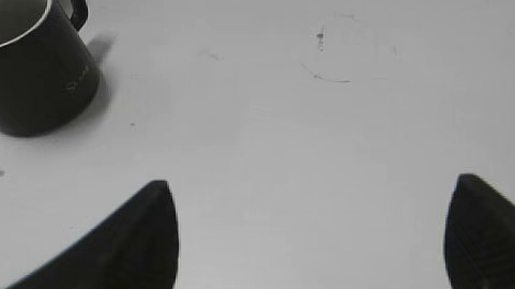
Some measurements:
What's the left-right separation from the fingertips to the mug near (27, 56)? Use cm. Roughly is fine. From here, 19 cm to the left.
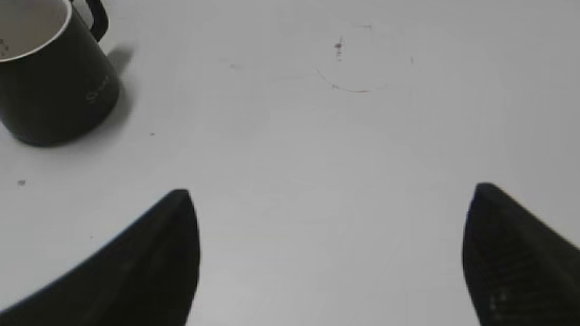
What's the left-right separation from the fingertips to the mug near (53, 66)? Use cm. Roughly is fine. From here, 18 cm to the left.
